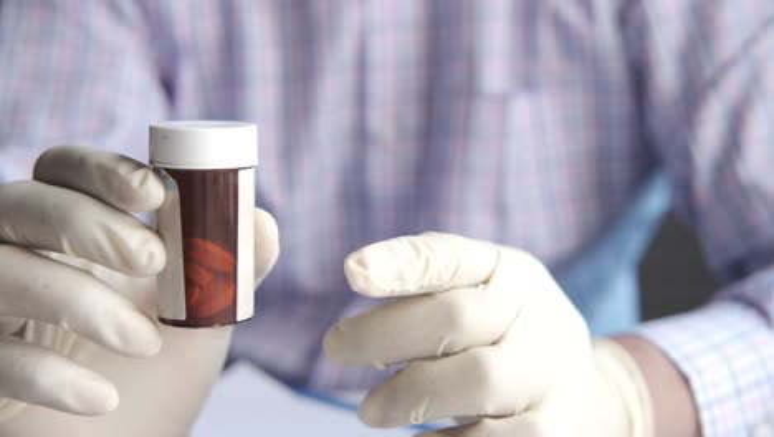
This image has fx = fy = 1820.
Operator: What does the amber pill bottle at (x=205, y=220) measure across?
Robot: I'd estimate 3.3cm.
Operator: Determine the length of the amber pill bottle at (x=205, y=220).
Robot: close to 7.0cm
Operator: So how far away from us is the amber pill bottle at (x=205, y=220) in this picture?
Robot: Close to 62.0cm.
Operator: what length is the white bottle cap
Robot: I'd say 3.5cm.
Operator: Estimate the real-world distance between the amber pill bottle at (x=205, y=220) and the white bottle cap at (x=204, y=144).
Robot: Best guess: 2.9cm.
